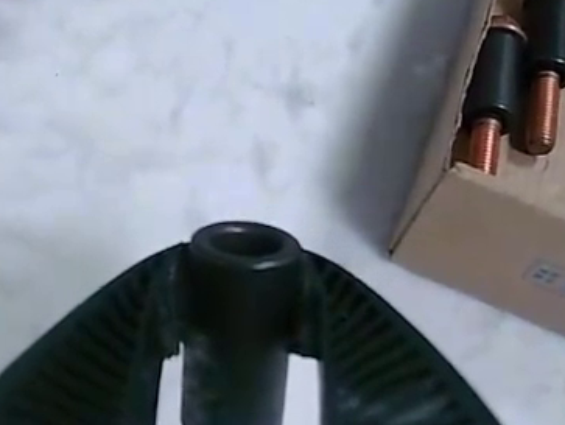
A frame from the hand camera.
* **range to the sleeve near (240, 333):** 12 cm
* **range to the surface at (44, 252):** 19 cm
* **range to the surface at (217, 277):** 12 cm
* **range to the surface at (497, 397):** 19 cm
* **range to the surface at (316, 287):** 12 cm
* **range to the surface at (294, 162):** 21 cm
